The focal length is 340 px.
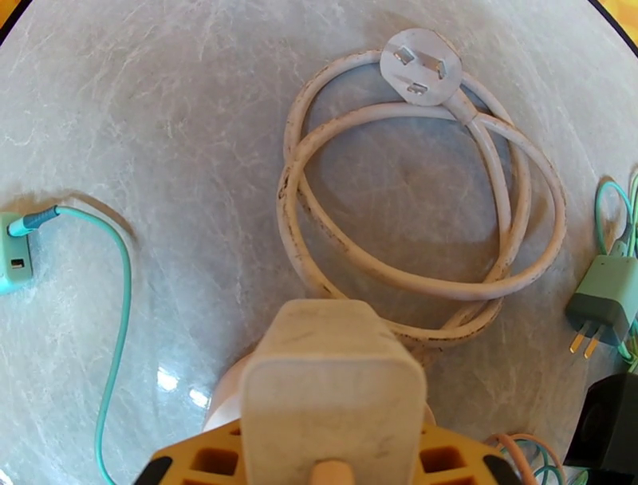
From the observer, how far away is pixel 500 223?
0.146 meters

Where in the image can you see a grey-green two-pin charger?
[609,296]

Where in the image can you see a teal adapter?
[10,257]

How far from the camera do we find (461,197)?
14.7 centimetres

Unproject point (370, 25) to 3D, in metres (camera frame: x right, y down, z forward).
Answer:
(0.025, -0.119, 0.140)

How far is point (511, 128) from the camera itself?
0.439 feet

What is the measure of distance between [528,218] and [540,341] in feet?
0.231

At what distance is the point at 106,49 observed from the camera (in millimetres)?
129

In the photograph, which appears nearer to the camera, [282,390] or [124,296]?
[282,390]

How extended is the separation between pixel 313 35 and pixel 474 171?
0.104m

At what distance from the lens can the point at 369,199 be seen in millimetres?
144

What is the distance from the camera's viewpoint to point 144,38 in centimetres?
13.1

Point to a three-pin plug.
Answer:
[420, 65]

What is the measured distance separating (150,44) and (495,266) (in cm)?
21.0

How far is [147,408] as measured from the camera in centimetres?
14.0

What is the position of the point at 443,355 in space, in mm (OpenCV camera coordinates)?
(59, 48, 149)

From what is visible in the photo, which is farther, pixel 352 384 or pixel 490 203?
pixel 490 203

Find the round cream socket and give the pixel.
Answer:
(225, 404)

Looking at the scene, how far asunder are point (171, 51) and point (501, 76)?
178 millimetres

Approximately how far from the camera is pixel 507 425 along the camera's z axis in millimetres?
155
